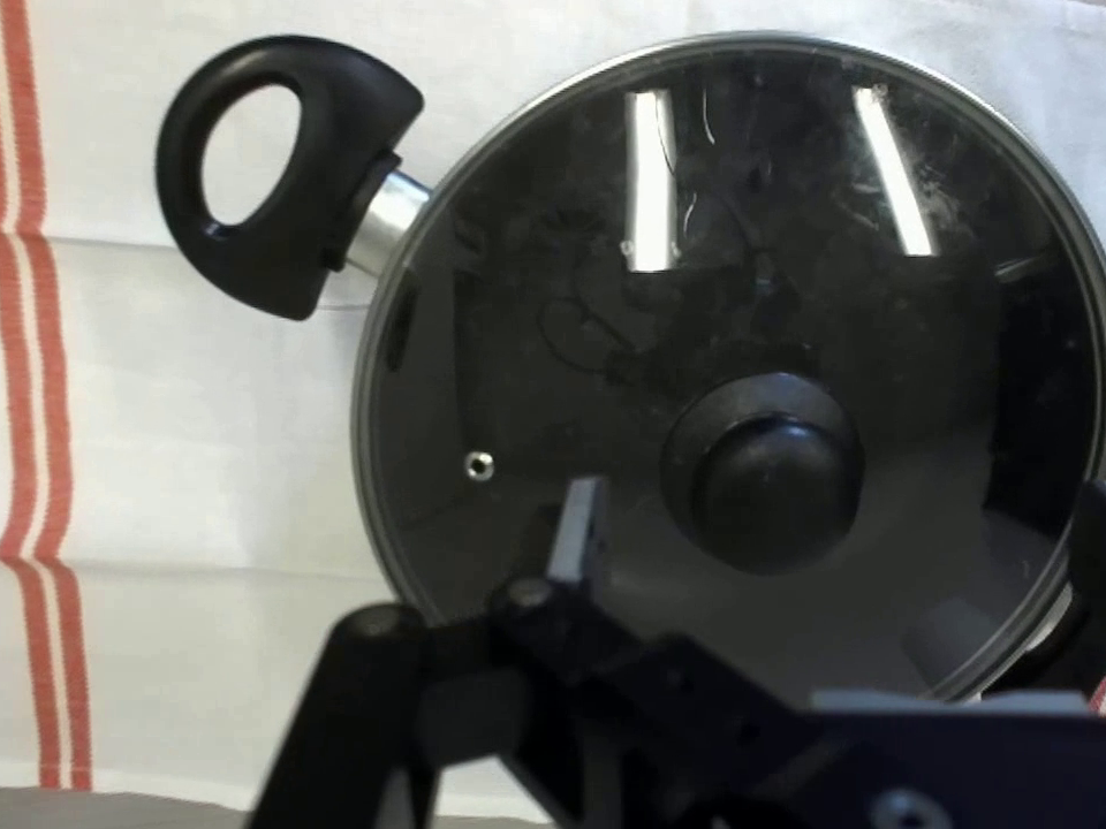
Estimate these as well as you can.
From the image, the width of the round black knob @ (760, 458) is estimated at 51mm.
